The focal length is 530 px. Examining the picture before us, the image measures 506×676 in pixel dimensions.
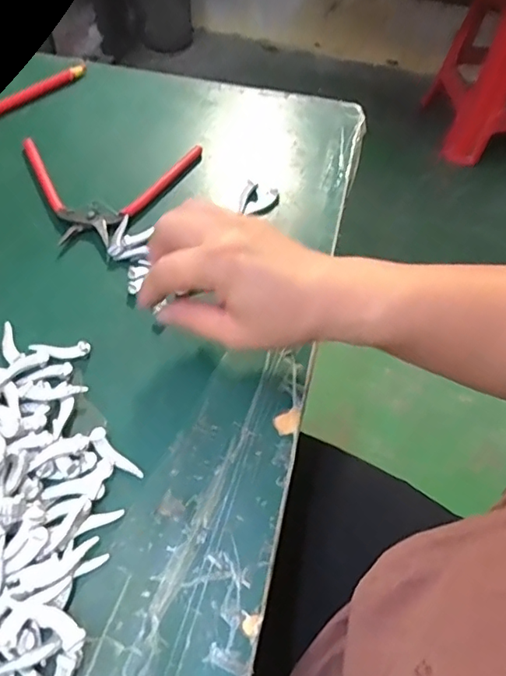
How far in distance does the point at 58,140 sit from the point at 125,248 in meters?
0.15

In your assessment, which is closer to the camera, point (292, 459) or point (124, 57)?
point (292, 459)

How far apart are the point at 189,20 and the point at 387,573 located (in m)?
2.10

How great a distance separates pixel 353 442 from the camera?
1.09 m

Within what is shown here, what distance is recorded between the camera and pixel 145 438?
31.2 cm

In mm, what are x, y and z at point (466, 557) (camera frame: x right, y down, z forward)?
(84, 87, 208)

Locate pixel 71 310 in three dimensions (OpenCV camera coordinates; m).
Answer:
(-0.126, -0.019, 0.366)

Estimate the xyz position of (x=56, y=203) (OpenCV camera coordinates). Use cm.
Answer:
(-15.5, -10.6, 41.6)

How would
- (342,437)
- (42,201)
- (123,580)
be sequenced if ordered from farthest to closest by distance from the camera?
1. (342,437)
2. (42,201)
3. (123,580)

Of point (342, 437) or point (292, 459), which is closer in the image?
point (292, 459)

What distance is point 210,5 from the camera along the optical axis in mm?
1863

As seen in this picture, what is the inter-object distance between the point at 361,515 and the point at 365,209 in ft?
4.12

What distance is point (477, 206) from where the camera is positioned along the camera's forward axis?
63.49 inches

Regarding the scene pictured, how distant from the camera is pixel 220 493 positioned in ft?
0.97

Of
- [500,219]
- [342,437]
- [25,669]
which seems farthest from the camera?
[500,219]

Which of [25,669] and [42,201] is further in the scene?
[42,201]

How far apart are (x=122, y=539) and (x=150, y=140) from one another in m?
0.35

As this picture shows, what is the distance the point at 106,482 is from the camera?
0.29 metres

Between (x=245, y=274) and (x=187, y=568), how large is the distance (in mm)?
155

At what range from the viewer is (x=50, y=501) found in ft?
0.94

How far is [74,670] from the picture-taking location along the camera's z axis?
242 mm

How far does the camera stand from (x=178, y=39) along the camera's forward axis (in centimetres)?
193.8

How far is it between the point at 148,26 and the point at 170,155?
1733 millimetres
